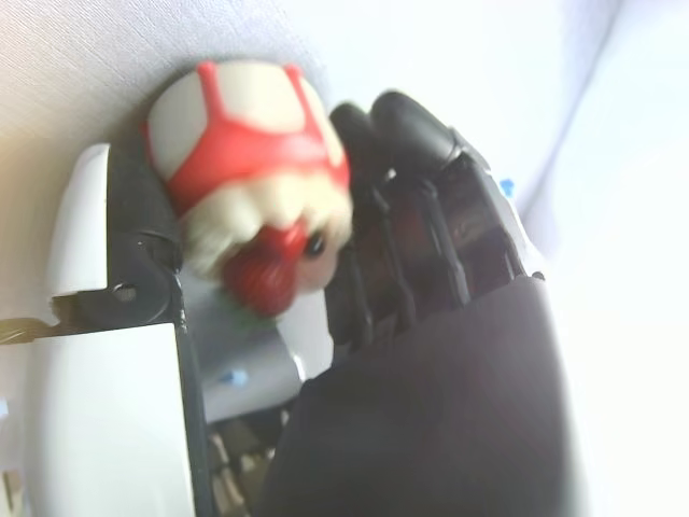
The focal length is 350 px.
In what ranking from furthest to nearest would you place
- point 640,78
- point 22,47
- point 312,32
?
point 640,78
point 312,32
point 22,47

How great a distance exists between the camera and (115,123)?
4.26 inches

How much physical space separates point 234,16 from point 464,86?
118 millimetres

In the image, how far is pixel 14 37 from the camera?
0.079 metres

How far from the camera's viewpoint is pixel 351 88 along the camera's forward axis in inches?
5.67

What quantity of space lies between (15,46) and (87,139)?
3.0 cm

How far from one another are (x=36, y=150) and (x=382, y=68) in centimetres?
12.2

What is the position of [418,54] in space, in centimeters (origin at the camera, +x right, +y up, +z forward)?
(2.1, 9.2, 14.6)

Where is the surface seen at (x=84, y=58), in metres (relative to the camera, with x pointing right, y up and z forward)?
(-0.074, 0.056, 0.090)

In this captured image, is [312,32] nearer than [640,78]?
Yes

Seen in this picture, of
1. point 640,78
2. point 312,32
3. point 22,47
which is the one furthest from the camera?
point 640,78

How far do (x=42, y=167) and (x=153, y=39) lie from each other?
0.055 metres

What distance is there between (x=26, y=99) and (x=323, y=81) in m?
0.090

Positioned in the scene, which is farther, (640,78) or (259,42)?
(640,78)

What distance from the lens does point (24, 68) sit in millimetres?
85

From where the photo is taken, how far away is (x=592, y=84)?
0.237 metres

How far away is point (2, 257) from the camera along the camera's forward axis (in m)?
0.128

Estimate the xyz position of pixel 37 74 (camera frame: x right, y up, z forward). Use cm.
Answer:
(-8.5, 5.1, 8.7)

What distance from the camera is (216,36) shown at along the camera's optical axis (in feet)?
0.335

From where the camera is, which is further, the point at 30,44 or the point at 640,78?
the point at 640,78

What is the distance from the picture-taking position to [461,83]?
6.89 inches

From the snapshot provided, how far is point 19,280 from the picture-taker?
0.462 ft
